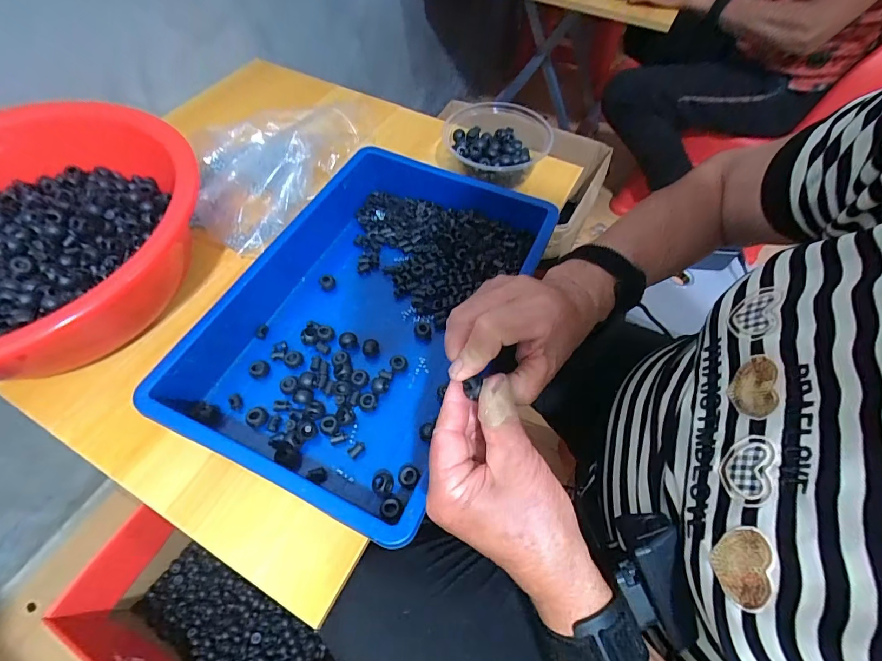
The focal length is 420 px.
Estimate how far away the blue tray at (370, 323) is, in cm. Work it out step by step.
Opposite edges: (437, 168), (266, 479)
True size: about 35.7 cm
Size in pixels = sqrt((437 - 266)^2 + (479 - 168)^2) = 355 px
Depth = focal length * true size / size in pixels = 420 * 35.7 / 355 = 42.2 cm
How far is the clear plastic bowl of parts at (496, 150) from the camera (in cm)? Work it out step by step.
Opposite edges: (441, 145), (552, 145)
True size: about 14.7 cm
Size in pixels = 552 - 441 = 111 px
Depth = focal length * true size / size in pixels = 420 * 14.7 / 111 = 55.6 cm
